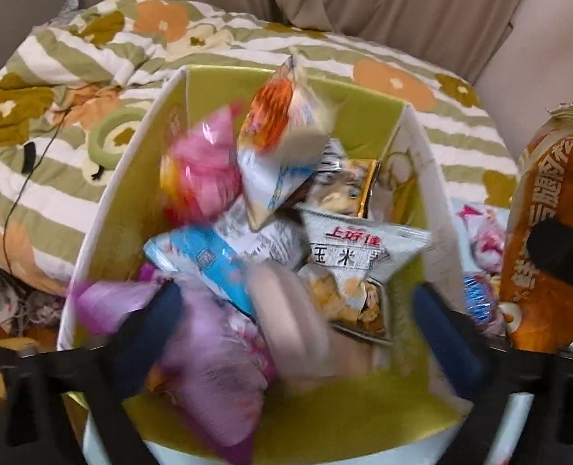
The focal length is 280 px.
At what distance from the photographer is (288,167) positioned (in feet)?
0.740

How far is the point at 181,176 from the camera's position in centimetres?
20.1

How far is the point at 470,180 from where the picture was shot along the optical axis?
0.679 metres

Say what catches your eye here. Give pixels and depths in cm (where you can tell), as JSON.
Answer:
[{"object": "pink bag", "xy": [202, 167], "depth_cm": 20.6}, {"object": "blue-and-white packet", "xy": [202, 259], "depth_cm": 21.3}, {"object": "orange-and-white packet", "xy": [280, 139], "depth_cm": 19.6}, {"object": "purple bag", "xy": [216, 364]}, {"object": "pale pink packet", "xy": [294, 328]}, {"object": "green box", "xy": [345, 424]}]

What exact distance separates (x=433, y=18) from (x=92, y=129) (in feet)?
4.649

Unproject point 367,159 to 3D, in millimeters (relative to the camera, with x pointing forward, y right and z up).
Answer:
(329, 99, 88)

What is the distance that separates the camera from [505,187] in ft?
2.229

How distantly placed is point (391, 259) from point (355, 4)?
117.1 cm

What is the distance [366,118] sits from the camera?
0.958 feet

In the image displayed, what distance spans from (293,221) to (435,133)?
0.734 m

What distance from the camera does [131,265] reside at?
19.9cm

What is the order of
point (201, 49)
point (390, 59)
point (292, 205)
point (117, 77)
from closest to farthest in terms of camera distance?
point (292, 205), point (117, 77), point (201, 49), point (390, 59)

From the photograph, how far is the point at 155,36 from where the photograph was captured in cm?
70.7

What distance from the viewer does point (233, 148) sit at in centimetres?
21.7

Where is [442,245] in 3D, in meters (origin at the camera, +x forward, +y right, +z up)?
(0.208, 0.127, -0.013)

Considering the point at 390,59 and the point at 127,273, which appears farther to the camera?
the point at 390,59

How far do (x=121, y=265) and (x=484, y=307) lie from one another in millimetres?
334

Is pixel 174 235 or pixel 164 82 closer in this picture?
pixel 174 235
